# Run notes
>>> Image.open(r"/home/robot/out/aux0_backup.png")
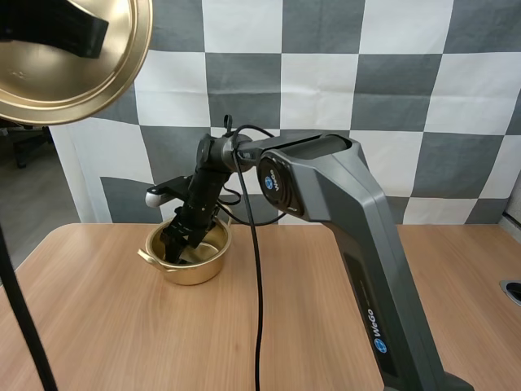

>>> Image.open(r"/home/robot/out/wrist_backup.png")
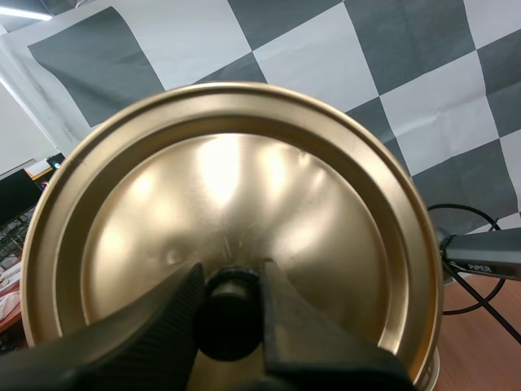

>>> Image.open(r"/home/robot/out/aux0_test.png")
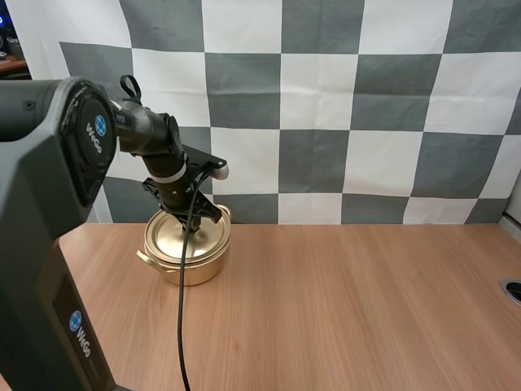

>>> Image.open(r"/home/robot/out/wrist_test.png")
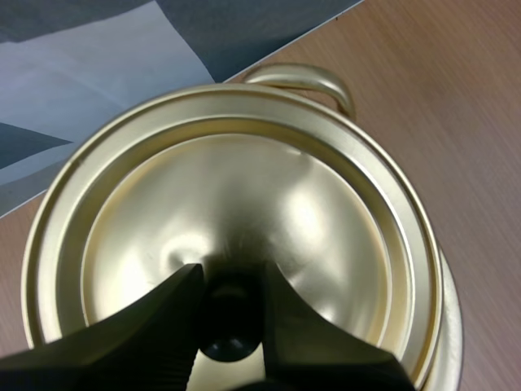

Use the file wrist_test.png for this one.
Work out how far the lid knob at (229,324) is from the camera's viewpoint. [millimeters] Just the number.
111

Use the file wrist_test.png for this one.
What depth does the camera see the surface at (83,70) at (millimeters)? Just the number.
187

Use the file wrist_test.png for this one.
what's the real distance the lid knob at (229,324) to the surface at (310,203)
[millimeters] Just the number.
63

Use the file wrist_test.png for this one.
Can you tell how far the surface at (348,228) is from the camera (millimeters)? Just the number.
143

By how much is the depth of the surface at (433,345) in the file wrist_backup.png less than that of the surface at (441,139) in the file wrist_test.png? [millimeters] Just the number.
61

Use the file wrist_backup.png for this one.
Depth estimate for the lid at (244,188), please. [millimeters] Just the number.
150

